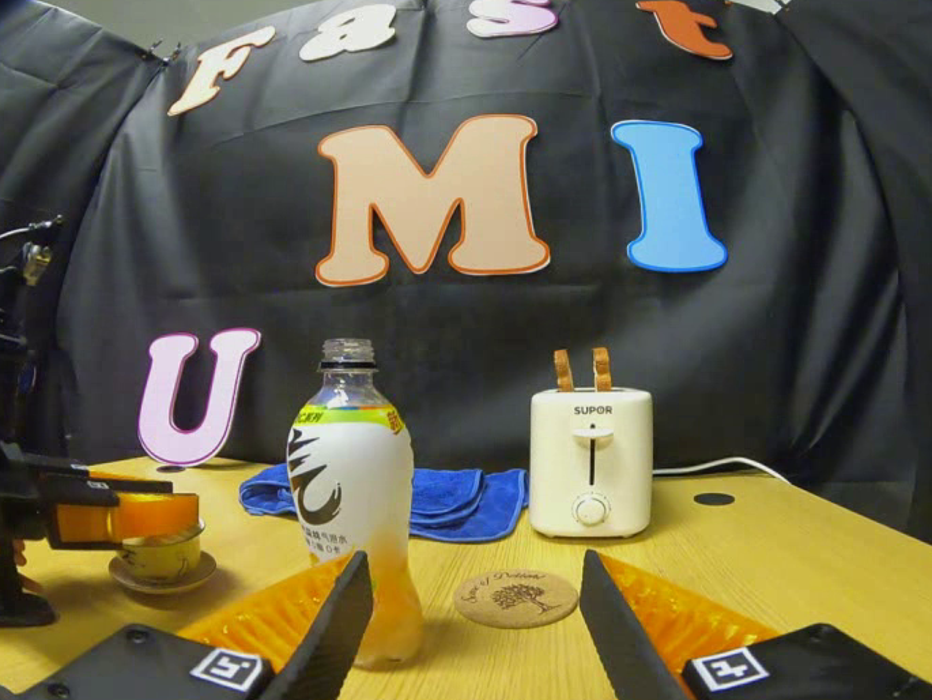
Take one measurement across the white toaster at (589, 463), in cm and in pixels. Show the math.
Physical size ≈ 11.7 cm
Edges: (529, 463), (652, 463)
Size in pixels = 652 − 529 = 123 px
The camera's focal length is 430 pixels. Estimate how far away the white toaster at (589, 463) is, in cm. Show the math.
Depth = focal length × physical size / size in pixels = 430 × 11.7 / 123 = 40.9 cm
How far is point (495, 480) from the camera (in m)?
0.61
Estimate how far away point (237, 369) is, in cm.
67.7
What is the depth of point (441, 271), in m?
0.63
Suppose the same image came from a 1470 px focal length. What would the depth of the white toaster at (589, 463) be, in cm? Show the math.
Depth = focal length × physical size / size in pixels = 1470 × 11.7 / 123 = 139.8 cm
